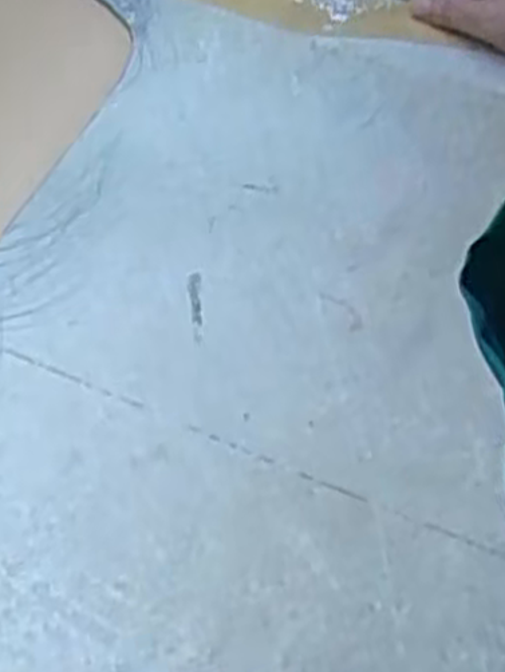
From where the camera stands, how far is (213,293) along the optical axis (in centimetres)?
45.9

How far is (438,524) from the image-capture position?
0.405 meters

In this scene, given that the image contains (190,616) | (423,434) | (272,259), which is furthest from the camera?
(272,259)

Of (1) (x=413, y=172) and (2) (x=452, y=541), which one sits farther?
(1) (x=413, y=172)

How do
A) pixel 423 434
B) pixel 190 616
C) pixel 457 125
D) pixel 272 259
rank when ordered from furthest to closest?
pixel 457 125 > pixel 272 259 > pixel 423 434 > pixel 190 616

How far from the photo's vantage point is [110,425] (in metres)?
0.425

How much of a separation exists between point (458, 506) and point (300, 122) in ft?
0.682

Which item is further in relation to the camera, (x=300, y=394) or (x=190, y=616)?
(x=300, y=394)

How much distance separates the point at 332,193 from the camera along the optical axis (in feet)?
1.616

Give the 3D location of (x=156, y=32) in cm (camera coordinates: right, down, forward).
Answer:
(-5.2, -16.2, 54.2)

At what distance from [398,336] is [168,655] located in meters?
0.159

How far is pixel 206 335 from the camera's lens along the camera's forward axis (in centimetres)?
44.7

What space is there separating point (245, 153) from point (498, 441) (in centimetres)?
18.4

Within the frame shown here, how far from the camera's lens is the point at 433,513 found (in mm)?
407

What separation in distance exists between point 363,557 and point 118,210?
193mm

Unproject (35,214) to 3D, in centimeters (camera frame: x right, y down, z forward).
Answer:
(-10.0, -5.6, 47.7)

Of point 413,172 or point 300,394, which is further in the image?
point 413,172

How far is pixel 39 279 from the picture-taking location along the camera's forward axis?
0.459 meters

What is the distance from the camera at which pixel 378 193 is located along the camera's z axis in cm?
49.4

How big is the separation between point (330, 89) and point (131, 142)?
0.109m

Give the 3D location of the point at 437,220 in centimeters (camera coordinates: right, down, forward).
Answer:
(8.8, -5.5, 48.5)

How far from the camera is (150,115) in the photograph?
1.668 ft

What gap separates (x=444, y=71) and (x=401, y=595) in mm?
278
